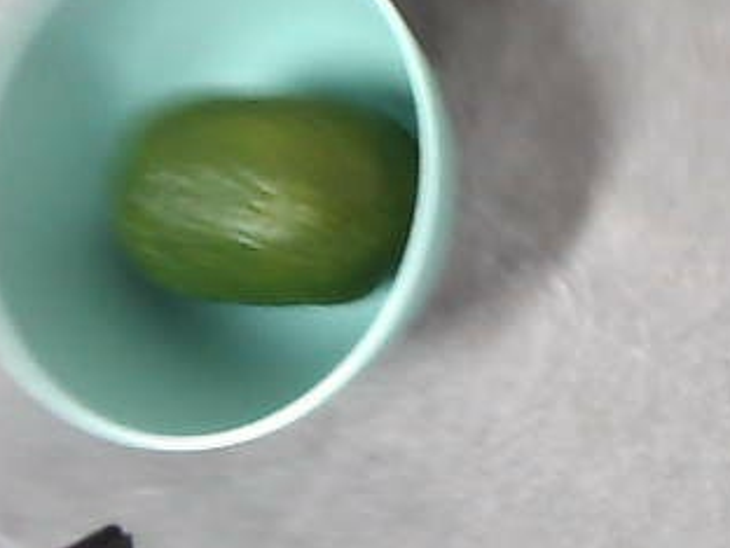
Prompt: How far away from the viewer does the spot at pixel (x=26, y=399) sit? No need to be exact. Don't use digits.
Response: thirteen inches

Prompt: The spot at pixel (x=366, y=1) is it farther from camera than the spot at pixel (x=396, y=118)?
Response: no

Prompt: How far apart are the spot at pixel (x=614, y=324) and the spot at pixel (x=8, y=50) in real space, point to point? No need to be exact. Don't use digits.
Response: six inches

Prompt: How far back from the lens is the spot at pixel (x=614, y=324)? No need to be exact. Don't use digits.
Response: ten inches

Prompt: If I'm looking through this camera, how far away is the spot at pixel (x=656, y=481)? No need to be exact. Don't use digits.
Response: ten inches

